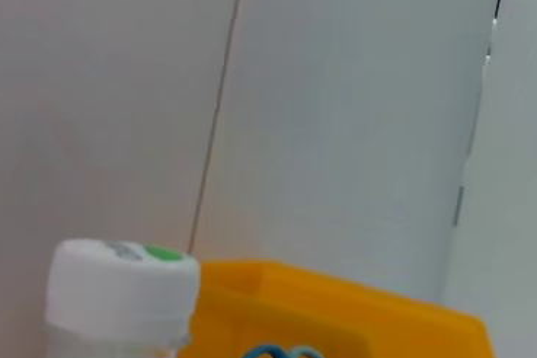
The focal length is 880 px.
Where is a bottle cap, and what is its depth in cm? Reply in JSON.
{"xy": [117, 291], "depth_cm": 19.1}
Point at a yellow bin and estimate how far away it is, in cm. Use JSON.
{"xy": [421, 349], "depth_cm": 57.9}
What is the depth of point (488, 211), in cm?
92.5
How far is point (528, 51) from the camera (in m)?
0.914
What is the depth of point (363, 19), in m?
0.721
